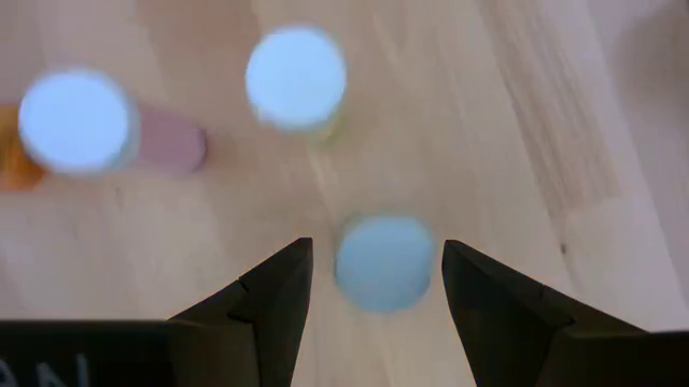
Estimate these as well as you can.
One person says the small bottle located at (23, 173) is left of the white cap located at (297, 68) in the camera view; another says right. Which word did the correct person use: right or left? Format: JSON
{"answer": "left"}
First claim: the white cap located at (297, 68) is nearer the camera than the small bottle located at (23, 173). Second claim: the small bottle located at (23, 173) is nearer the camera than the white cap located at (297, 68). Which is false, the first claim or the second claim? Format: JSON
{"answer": "the second claim"}
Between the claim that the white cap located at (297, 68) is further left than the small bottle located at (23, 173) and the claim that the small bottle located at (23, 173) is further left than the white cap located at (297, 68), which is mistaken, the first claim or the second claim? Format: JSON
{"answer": "the first claim"}
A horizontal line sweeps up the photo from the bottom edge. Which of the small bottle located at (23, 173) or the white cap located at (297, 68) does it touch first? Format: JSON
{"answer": "the small bottle"}
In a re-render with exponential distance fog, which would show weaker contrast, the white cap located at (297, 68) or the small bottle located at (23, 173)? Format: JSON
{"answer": "the small bottle"}
